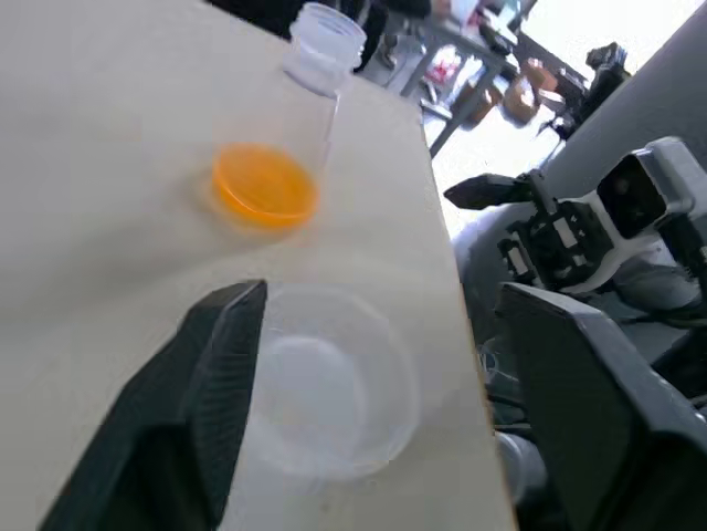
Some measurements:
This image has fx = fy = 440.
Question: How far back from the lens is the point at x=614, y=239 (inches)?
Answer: 10.7 inches.

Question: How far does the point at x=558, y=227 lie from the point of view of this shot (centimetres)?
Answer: 28.5 centimetres.

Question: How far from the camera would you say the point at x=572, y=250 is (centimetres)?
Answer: 28.7 centimetres.

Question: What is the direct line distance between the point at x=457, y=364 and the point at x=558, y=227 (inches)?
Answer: 5.2 inches.

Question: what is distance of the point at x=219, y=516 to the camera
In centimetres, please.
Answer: 7.0 centimetres.

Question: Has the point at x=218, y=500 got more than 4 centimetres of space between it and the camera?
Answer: Yep.

